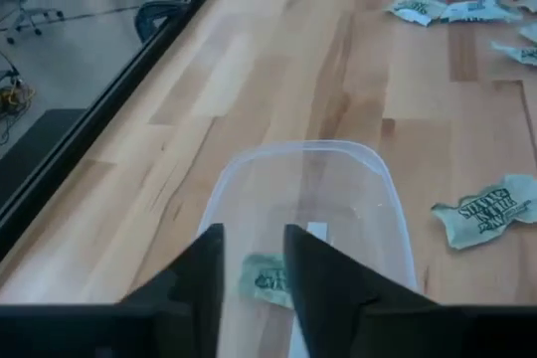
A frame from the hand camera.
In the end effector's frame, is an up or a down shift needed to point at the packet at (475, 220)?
down

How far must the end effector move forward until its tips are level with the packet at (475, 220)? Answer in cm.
approximately 5.7 centimetres

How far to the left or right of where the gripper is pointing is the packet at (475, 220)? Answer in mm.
123 millimetres right

